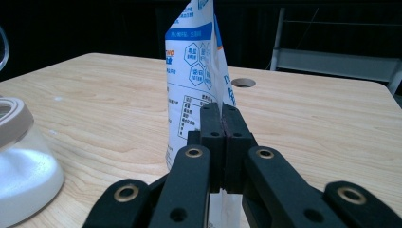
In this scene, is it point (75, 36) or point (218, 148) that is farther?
point (75, 36)

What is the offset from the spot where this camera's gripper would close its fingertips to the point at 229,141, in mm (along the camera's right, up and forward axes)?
(2, -4, -34)

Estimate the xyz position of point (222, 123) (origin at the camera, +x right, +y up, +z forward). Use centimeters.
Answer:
(1.0, -0.4, 9.4)

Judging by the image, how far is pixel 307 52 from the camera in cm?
142.5

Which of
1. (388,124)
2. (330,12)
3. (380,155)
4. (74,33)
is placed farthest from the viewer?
(330,12)

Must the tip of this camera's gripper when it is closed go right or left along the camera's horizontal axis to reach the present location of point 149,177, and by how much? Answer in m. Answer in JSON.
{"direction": "left", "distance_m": 0.063}

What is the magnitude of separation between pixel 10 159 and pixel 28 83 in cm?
39.5

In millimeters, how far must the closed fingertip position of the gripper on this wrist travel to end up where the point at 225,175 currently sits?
35

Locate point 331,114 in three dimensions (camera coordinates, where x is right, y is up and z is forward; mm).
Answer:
(196, -1, 307)

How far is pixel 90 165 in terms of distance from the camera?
0.790 ft

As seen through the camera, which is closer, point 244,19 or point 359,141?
point 359,141

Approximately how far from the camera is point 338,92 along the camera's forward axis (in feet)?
1.190

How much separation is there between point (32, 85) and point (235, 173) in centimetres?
56.7

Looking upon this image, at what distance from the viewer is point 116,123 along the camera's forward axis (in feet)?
1.040

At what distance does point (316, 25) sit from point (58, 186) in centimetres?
167.5

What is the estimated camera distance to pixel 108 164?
241mm

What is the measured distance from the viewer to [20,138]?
0.168 m

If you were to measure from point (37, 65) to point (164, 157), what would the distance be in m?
1.029

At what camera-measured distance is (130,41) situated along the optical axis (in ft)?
4.331

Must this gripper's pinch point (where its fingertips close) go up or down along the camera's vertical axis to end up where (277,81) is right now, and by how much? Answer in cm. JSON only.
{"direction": "up", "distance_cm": 7.3}

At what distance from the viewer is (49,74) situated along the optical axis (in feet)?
1.719

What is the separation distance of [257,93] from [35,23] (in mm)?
1046

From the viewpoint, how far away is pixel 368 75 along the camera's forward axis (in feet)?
4.299

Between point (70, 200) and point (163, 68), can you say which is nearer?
point (70, 200)

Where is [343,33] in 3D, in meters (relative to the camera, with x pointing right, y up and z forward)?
(0.944, 0.528, 1.350)

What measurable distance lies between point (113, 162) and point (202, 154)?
207 millimetres

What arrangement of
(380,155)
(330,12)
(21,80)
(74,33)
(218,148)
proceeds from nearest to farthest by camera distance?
1. (218,148)
2. (380,155)
3. (21,80)
4. (74,33)
5. (330,12)
